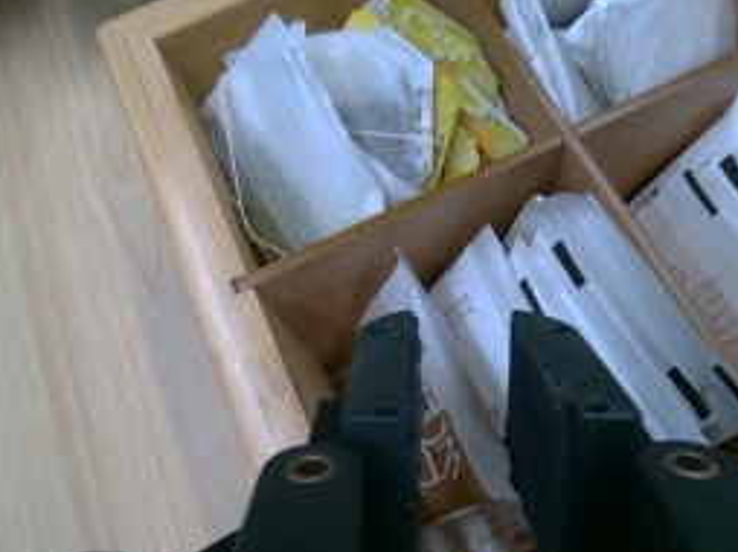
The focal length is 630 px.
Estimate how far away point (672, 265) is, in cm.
12.2
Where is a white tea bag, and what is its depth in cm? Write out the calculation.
Pixel: (373, 71)
Opposite edges: (369, 30), (369, 152)
Span in pixels = 152 - 30 = 122 px
Physical span ≈ 2.8 cm
Distance = focal length * physical span / span in pixels = 630 * 2.8 / 122 = 14.5 cm
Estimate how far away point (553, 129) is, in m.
0.128
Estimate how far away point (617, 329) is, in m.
0.117
